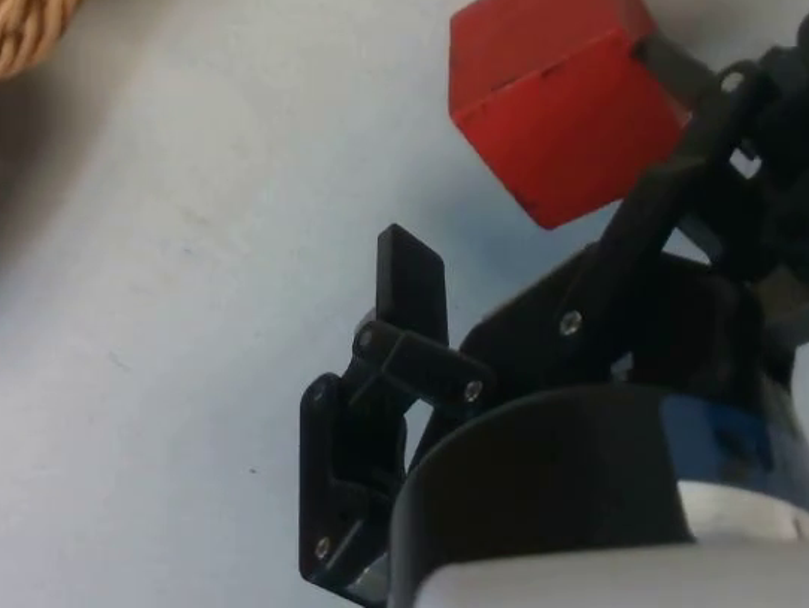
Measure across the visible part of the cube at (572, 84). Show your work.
Actual size ≈ 4.6 cm
Edge pixels: (471, 144), (633, 49)
Apparent size = √((633 − 471)² + (144 − 49)²) = 188 px
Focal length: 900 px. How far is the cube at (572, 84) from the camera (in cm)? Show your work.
Distance from the camera = focal length × actual size / apparent size = 900 × 4.6 / 188 = 22.0 cm
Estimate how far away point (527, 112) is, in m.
0.22
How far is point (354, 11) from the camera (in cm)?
26.4
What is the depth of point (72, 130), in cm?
30.0
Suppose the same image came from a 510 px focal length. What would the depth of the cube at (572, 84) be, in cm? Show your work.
Distance from the camera = focal length × actual size / apparent size = 510 × 4.6 / 188 = 12.5 cm
